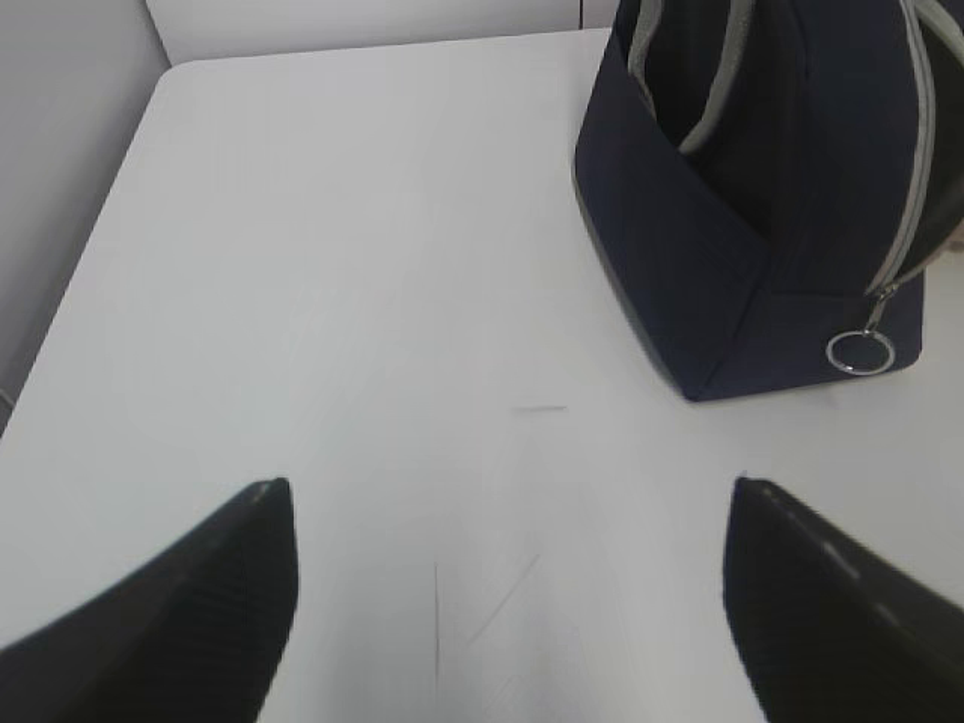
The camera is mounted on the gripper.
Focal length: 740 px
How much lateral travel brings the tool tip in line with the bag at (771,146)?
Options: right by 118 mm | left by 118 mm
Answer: right by 118 mm
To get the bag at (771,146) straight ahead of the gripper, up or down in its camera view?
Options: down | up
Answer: up
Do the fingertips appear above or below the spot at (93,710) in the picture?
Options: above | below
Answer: above
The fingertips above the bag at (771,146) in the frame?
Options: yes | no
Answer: no
